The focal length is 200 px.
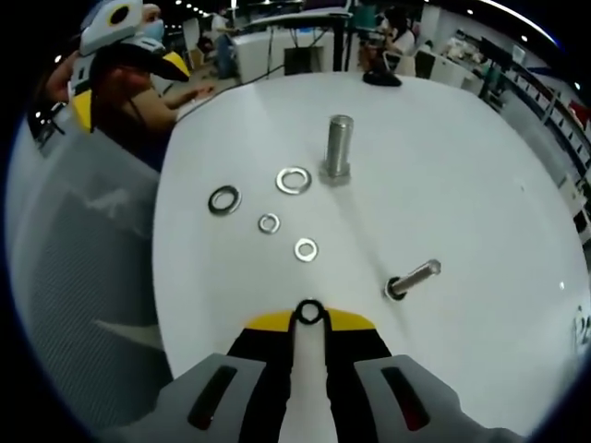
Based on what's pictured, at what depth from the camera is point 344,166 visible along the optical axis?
0.571ft

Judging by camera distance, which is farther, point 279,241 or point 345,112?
point 345,112

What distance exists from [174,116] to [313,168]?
53.9 centimetres

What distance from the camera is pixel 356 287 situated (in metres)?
0.139

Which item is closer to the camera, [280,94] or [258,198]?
[258,198]

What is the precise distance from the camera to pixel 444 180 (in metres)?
0.193

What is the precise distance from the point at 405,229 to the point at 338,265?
73 millimetres

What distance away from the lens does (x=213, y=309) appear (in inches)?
5.24

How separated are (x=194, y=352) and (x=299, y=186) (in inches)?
7.01

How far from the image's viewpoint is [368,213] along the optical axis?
0.563ft

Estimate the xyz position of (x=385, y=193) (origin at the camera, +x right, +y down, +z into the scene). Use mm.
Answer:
(84, -32, 183)

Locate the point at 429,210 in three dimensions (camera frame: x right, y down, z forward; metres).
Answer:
(0.132, -0.014, 0.171)

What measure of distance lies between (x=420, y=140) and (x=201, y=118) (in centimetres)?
37.0

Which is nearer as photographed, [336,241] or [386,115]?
[336,241]

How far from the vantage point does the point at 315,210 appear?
0.574 feet

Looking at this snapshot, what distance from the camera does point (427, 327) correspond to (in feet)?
0.385

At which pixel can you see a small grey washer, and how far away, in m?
(310, 312), 0.130 m

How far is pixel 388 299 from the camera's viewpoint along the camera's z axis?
0.436 ft
